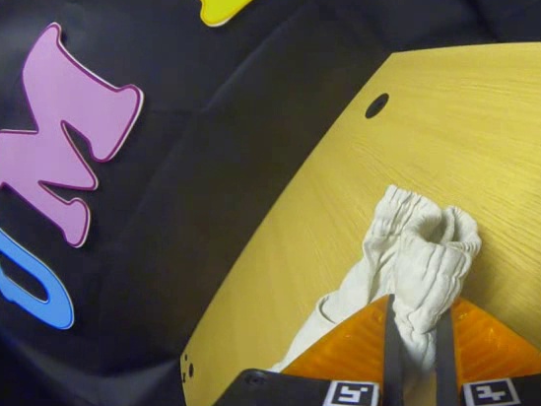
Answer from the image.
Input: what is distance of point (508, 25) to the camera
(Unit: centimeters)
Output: 37.2 cm
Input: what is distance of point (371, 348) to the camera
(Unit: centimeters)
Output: 9.4 cm
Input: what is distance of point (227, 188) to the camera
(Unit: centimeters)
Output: 60.7 cm
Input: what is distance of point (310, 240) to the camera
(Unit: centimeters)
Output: 41.9 cm
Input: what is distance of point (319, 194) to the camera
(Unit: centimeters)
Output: 47.0 cm
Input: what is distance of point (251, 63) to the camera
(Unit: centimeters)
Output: 49.9 cm
